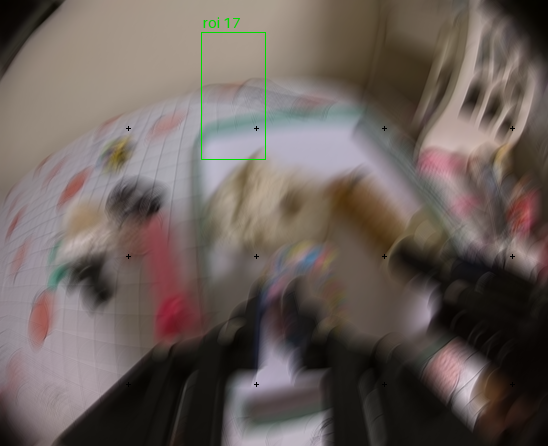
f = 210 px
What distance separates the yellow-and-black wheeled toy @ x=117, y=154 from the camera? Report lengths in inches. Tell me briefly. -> It's roughly 8.6 inches from the lens.
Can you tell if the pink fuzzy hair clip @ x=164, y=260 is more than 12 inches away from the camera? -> no
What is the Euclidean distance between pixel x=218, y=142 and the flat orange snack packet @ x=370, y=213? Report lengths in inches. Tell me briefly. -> About 7.7 inches.
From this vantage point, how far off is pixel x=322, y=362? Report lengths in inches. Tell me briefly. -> Depth: 2.6 inches.
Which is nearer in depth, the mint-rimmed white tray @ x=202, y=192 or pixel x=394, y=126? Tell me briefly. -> I'd say the mint-rimmed white tray @ x=202, y=192.
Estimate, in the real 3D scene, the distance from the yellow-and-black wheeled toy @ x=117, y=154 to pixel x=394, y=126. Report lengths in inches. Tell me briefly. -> Roughly 20.6 inches.
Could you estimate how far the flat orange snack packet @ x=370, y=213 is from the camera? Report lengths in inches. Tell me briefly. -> Maybe 6.5 inches.
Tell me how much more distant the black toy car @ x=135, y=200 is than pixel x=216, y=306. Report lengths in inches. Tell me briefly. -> by 1.8 inches
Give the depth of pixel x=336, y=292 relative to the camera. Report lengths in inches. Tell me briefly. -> Maybe 5.0 inches.
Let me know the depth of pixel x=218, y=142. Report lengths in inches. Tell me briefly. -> I'd say 9.4 inches.
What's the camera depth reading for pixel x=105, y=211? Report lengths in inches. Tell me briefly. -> Around 6.4 inches.
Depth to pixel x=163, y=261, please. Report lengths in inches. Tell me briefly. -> Depth: 5.8 inches.
